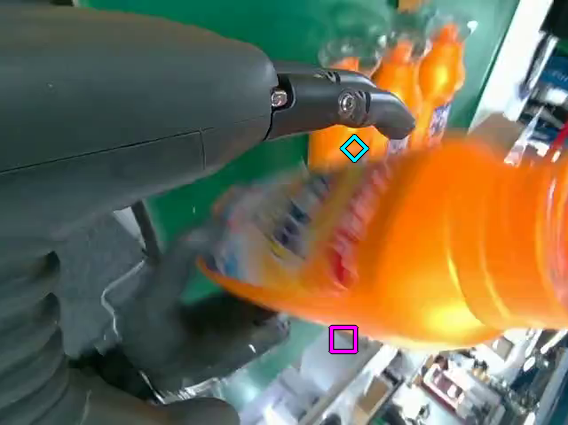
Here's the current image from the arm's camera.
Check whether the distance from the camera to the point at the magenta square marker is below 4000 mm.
yep
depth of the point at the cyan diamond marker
427 mm
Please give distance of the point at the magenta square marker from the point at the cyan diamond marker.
1554 mm
